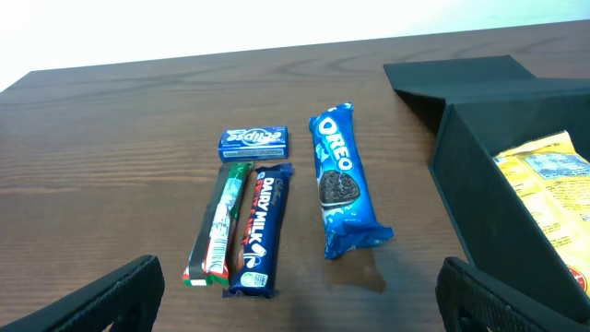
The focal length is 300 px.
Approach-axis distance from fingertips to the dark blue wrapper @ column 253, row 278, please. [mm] It's 94mm.
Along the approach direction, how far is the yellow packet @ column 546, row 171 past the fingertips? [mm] Estimated 146mm.
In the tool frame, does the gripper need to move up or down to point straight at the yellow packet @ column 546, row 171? It's down.
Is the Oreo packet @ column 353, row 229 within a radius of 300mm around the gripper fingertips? yes
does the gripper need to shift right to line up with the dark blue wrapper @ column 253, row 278 no
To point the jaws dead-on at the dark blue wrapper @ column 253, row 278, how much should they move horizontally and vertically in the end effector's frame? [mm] You'd move 33mm left and 102mm down.
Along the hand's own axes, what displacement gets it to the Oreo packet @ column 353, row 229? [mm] Move 43mm right, 71mm down and 113mm forward.
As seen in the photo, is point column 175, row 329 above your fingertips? No.
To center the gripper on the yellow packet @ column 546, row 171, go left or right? Right, no doubt.
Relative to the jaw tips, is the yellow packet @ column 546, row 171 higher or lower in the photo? The yellow packet @ column 546, row 171 is higher in the photo.
